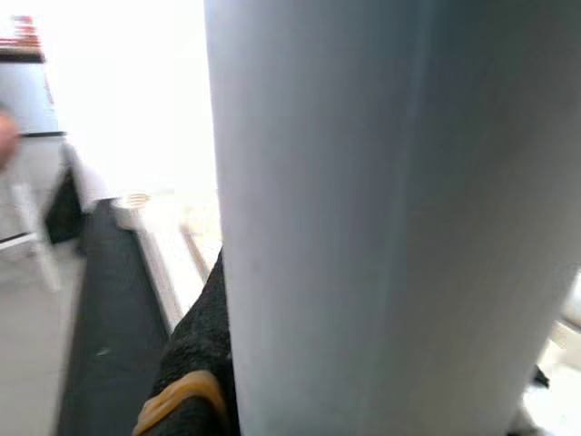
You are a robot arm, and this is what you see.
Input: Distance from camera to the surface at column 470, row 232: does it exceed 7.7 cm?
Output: no
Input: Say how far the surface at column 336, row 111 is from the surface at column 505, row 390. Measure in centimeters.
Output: 5.7 cm
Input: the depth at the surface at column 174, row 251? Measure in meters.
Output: 0.352 m
